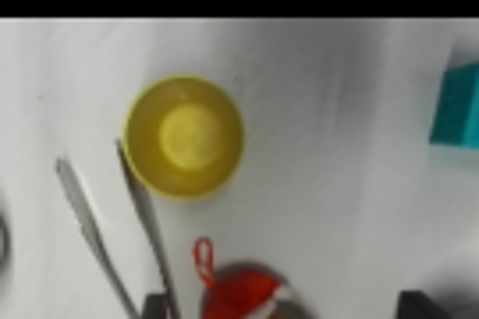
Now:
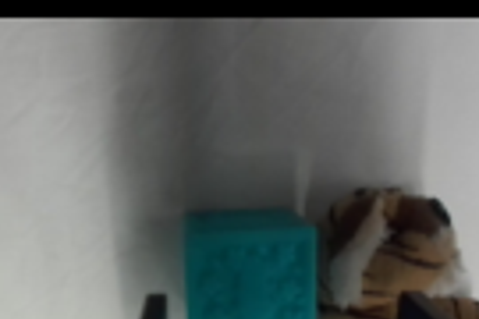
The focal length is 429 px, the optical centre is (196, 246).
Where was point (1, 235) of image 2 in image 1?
[321, 66]
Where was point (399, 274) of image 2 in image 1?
out of view
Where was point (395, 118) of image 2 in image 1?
out of view
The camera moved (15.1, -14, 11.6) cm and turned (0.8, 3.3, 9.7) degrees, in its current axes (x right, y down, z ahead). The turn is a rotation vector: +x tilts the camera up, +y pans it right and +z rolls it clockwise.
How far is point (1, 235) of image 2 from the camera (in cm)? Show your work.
Match in image 1: (321, 66)
Lens distortion: small
Corrected for the turn = (321, 66) rotated by (-0.8, -3.3, -9.7) degrees = (263, 59)
Shift in x = 263 - 1 = 262 px
Pixels from centre = 263 - 196 = 67 px
Depth = (focal length * move right - pixels from centre * move ahead) / shift = (429 * 15.1 - 67 * 11.6) / 262 = (6477.9 - 777.2) / 262 = 5700.7 / 262 = 21.8 cm
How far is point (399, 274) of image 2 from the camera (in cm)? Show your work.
Match in image 1: out of view, so can't triangulate
Depth by eye: about 17.6 cm
